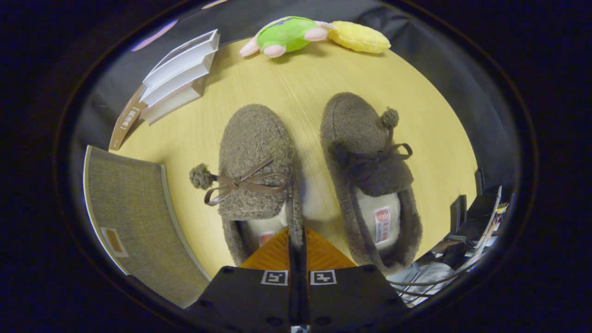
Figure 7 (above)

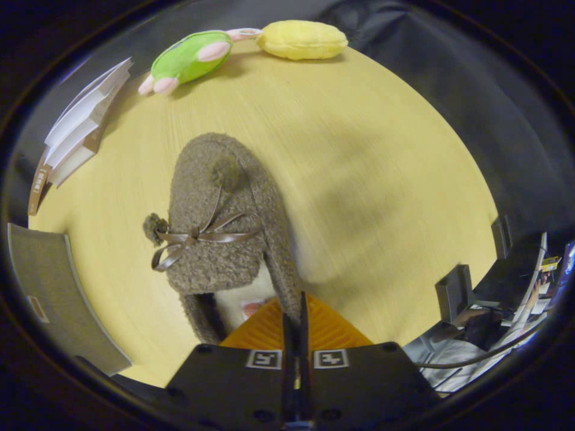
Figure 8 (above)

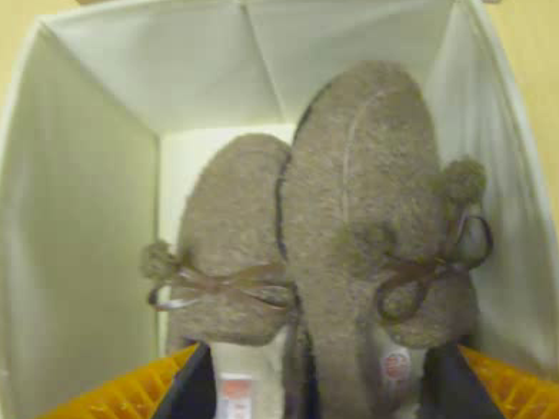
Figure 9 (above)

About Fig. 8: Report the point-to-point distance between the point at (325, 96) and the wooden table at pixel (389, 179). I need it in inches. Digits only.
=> 6.4
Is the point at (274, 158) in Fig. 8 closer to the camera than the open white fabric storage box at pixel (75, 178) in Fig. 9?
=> yes
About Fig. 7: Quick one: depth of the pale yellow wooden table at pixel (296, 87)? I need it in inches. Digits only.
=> 8.4
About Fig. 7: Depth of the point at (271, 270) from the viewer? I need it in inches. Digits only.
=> 2.6
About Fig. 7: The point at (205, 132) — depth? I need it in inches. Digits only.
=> 7.9
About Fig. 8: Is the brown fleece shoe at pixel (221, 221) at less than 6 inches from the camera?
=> yes
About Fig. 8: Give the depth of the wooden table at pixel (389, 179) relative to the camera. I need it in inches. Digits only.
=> 7.7
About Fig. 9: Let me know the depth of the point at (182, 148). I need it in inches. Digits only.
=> 13.1
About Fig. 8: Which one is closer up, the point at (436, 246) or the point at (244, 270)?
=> point at (244, 270)
